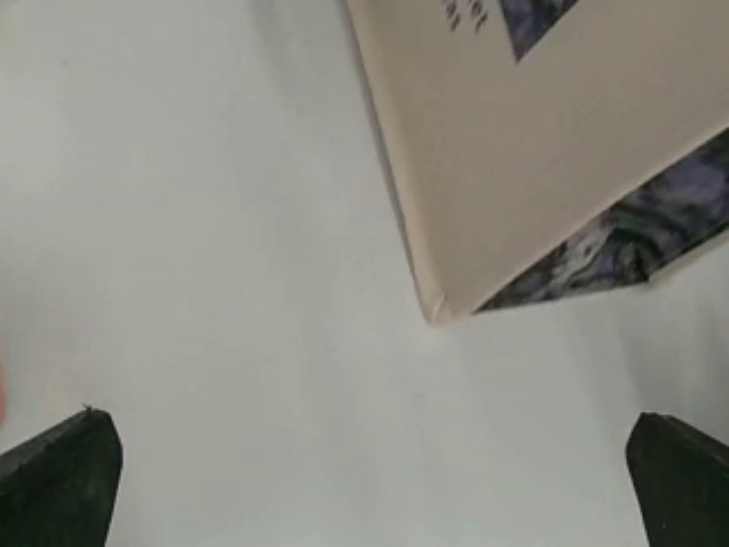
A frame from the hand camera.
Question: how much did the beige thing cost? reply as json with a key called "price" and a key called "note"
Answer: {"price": null, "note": "can't tell the price from the photo"}

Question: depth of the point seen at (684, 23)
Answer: 30.6 centimetres.

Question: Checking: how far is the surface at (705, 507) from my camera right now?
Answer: 11.6 centimetres.

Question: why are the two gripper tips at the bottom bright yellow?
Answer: they aren't bright yellow, they're dark, close to black.

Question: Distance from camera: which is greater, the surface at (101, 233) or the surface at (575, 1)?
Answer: The surface at (101, 233).

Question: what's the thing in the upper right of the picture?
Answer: a beige box with dark patterned panels

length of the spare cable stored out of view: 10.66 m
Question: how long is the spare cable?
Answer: the spare cable is 10.66 m long.

